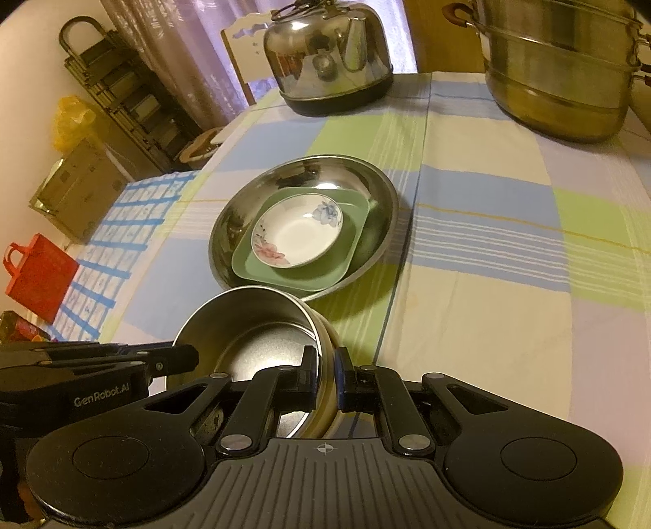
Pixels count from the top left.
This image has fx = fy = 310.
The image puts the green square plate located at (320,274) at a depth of 0.303m.
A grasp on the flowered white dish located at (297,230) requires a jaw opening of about 0.104m.
